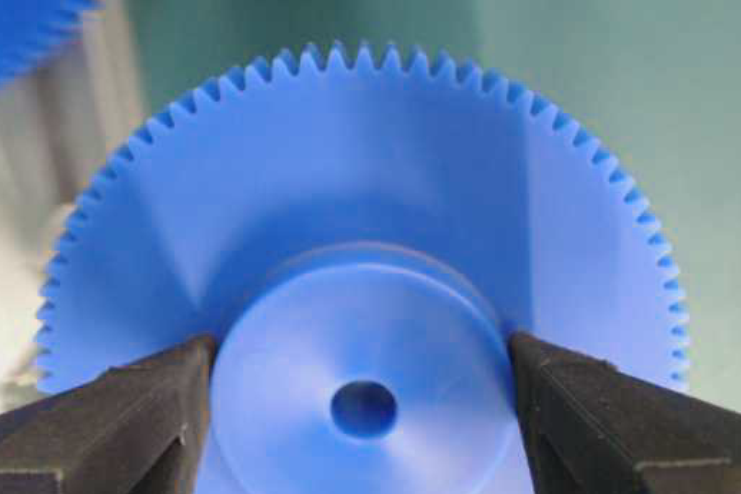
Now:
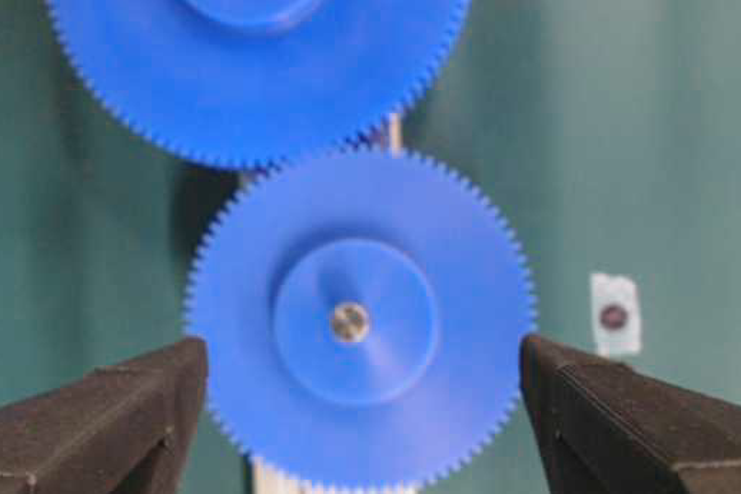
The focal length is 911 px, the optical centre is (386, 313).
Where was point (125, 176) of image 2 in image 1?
out of view
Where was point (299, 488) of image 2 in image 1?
out of view
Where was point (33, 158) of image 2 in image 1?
out of view
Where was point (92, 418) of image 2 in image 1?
on the gripper
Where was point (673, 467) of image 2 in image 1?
on the gripper
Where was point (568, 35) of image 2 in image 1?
out of view
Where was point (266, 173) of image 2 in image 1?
out of view
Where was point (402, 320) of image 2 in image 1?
hidden
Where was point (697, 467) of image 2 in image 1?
on the gripper
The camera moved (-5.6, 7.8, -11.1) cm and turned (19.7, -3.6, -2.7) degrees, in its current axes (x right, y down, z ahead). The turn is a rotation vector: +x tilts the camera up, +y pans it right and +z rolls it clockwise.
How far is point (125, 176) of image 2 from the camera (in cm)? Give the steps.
Match in image 1: out of view, so can't triangulate
Estimated depth ≈ 37.7 cm
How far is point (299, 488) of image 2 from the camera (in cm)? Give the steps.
Match in image 1: out of view, so can't triangulate
Estimated depth ≈ 35.6 cm
